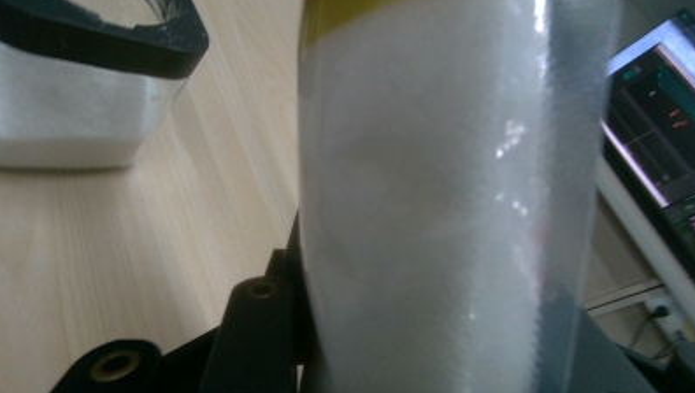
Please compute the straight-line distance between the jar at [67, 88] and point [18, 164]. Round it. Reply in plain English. I get 0.05 meters.
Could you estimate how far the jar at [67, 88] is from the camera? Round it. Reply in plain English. 0.13 meters from the camera.
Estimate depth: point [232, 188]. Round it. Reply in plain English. I'd say 0.23 meters.
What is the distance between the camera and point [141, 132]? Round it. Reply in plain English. The depth is 0.17 meters.
